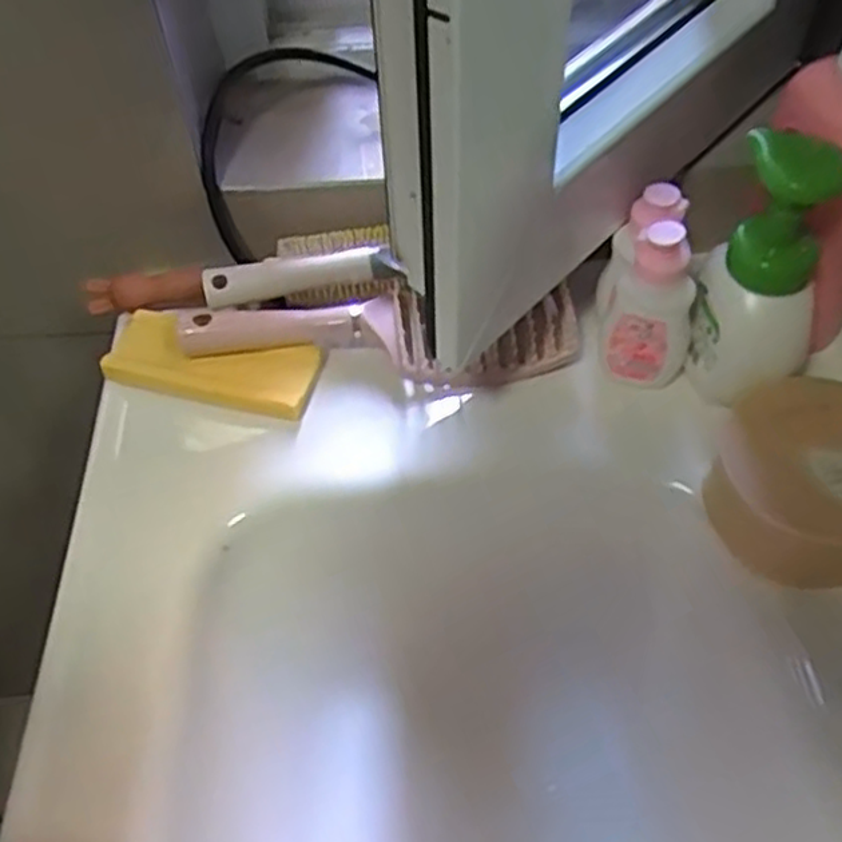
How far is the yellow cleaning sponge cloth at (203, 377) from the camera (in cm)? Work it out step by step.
Endpoints: (112, 341), (313, 387)
Actual span ≈ 13.3 cm
Apparent span = √((313 - 112)² + (387 - 341)²) = 206 px
Focal length ≈ 870 px
Depth = focal length · actual span / apparent span = 870 · 13.3 / 206 = 56.2 cm
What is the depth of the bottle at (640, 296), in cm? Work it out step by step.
Endpoints: (649, 185), (648, 387)
Actual span ≈ 12.0 cm
Apparent span = √((649 - 648)² + (387 - 185)²) = 202 px
Depth = focal length · actual span / apparent span = 870 · 12.0 / 202 = 51.7 cm
